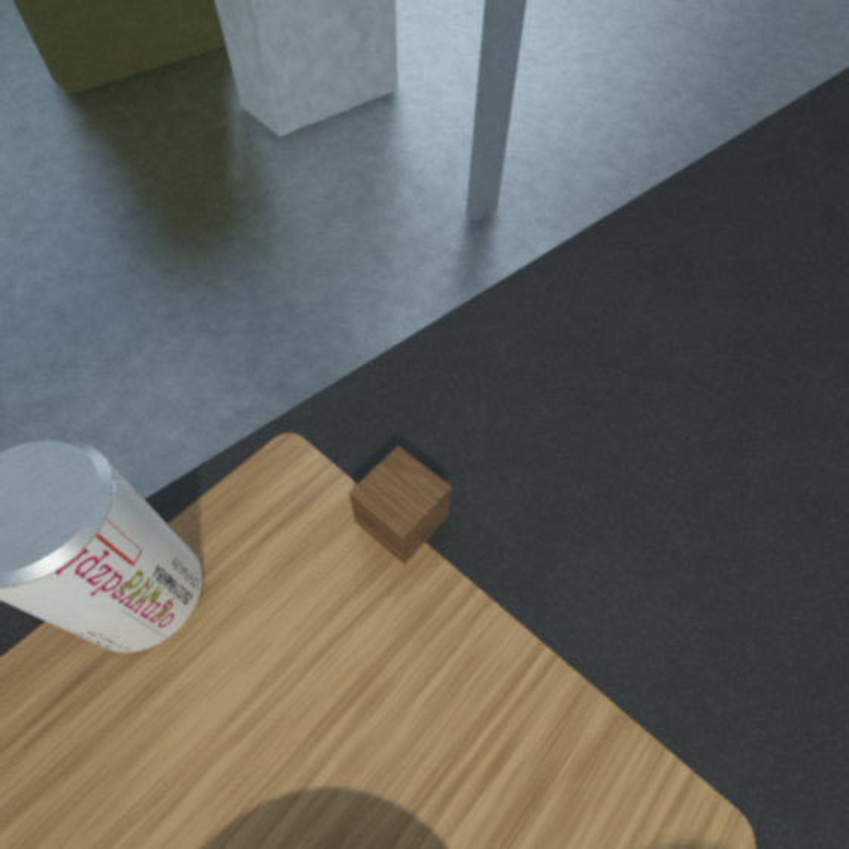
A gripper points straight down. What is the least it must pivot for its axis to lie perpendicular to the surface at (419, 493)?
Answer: 0°.
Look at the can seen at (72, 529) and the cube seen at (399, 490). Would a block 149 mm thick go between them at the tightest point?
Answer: No.
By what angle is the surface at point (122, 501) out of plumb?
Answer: 0°.
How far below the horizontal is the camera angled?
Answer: 56°.
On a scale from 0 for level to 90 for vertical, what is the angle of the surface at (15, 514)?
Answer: 0°.
